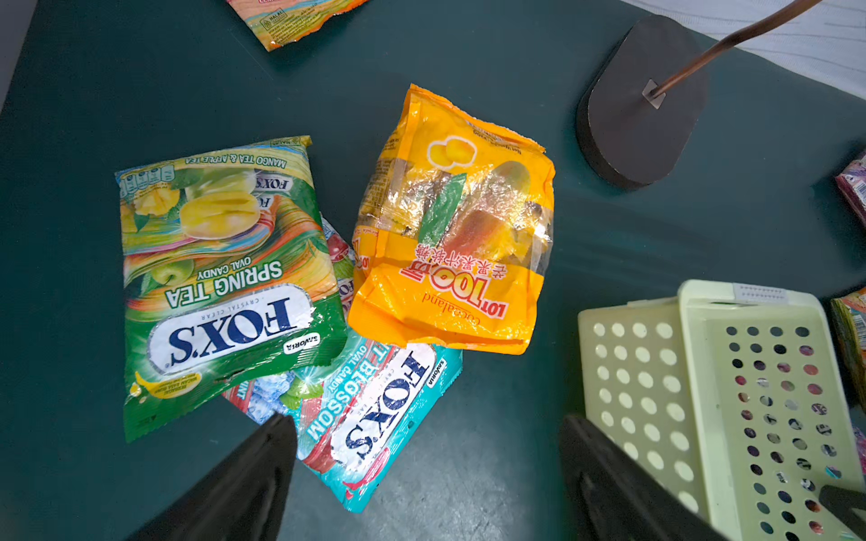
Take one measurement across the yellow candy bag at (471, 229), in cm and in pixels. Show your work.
Real span ~ 14.4 cm
Edge pixels: (361, 206), (551, 247)
Span in the image = sqrt((551 - 361)**2 + (247 - 206)**2) = 194 px
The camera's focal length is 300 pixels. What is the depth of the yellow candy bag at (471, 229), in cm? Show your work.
Distance from the camera = focal length * real span / span in the image = 300 * 14.4 / 194 = 22.3 cm
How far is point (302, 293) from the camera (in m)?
0.197
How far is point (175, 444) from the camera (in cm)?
20.3
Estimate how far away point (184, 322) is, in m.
0.189
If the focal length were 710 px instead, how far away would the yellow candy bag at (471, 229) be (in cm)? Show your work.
Distance from the camera = focal length * real span / span in the image = 710 * 14.4 / 194 = 52.7 cm
